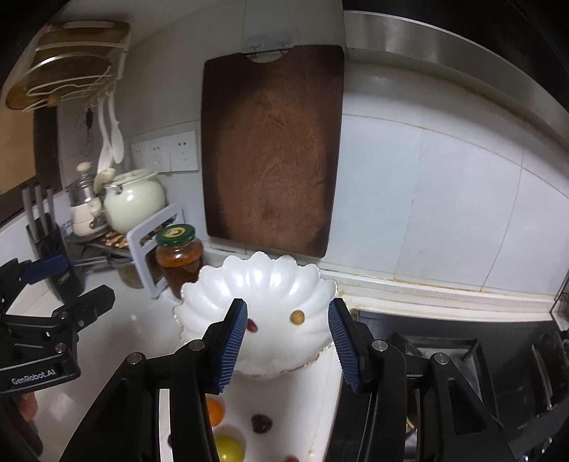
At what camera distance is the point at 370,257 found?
42.9 centimetres

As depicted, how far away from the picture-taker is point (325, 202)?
36.9cm

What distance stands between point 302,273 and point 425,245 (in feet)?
0.861

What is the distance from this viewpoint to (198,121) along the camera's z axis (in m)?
0.390

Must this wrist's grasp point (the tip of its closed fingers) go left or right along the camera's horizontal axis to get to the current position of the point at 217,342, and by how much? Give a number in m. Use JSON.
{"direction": "left", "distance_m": 0.029}

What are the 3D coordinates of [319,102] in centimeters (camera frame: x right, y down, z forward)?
(5.1, -22.6, 29.5)

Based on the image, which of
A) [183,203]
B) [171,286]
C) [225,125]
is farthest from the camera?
[183,203]

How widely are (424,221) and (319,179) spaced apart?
0.217 m

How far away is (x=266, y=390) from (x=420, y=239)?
38.6 cm

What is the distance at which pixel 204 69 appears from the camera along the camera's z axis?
0.306 metres

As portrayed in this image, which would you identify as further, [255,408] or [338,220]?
[338,220]

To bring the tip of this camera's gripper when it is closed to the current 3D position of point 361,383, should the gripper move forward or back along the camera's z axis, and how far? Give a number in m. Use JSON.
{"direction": "back", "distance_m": 0.068}

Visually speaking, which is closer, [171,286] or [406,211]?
[406,211]

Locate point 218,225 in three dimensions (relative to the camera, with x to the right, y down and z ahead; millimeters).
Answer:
(-149, -41, 461)

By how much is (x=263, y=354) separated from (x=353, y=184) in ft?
1.083

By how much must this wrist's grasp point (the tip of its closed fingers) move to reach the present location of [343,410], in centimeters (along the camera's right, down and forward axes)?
(7.8, 19.8, 10.9)

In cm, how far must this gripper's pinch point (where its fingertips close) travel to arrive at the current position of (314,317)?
27.9

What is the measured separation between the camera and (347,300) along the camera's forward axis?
1.467ft

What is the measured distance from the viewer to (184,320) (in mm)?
315

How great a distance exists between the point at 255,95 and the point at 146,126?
1.092 ft

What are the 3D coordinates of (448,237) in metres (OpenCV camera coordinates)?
(0.324, -0.013, 0.356)

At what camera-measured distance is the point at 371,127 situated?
314mm

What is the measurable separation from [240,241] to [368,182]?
0.930 ft

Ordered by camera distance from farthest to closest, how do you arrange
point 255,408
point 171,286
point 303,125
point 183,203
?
1. point 183,203
2. point 171,286
3. point 303,125
4. point 255,408

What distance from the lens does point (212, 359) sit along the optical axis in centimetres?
7.1

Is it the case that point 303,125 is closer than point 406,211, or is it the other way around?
point 303,125

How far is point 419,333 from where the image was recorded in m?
0.345
